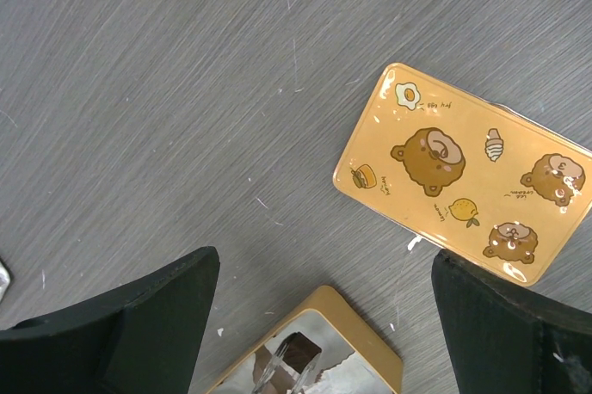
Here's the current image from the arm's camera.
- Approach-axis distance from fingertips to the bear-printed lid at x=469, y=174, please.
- 13.0 cm
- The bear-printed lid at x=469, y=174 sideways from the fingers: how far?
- right: 11.5 cm
